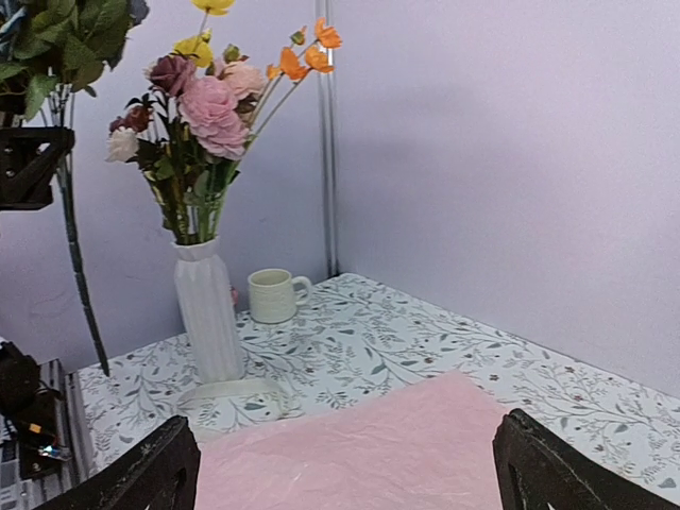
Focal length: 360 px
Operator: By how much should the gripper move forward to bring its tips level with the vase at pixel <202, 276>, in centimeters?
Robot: 35.5 centimeters
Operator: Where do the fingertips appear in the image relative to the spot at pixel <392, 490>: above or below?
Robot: above
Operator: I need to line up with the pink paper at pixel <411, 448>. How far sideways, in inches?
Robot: right by 3.5 inches
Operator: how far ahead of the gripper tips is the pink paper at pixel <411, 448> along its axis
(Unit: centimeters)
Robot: 20.2 centimeters
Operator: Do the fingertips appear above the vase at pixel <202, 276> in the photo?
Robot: nope
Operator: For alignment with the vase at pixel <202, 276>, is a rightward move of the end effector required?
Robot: nope
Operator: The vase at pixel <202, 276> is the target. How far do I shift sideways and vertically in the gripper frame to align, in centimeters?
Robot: left by 19.2 centimeters and down by 14.5 centimeters
